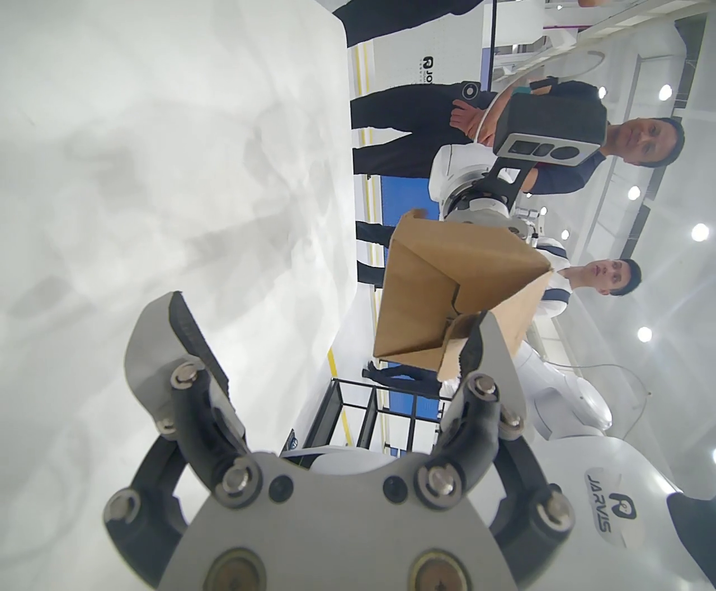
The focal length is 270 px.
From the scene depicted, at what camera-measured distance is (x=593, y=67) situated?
11.654 ft

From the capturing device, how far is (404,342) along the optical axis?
0.571 feet

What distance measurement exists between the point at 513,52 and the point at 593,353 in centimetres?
460.1

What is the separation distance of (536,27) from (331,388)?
4363 millimetres

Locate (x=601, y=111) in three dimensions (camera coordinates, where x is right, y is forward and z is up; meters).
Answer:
(0.170, 0.159, 0.125)

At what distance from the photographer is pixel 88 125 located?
0.454ft

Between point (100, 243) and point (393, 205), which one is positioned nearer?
point (100, 243)

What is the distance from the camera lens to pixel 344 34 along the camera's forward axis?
1.572 feet

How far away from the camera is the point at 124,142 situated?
0.159 m

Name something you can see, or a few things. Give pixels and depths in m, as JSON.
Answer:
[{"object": "carton", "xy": [447, 279], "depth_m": 0.148}]

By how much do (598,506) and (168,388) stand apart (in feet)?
1.638

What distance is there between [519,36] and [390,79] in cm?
176.9

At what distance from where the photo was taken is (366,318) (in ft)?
11.018

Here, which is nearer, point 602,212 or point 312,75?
point 312,75

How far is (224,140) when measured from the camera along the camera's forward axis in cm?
24.1

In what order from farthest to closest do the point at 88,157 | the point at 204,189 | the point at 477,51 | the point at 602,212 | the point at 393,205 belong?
the point at 602,212 → the point at 393,205 → the point at 477,51 → the point at 204,189 → the point at 88,157

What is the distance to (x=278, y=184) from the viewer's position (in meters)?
0.336

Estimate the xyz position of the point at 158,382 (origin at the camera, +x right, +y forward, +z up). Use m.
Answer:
(-0.051, 0.072, -0.023)
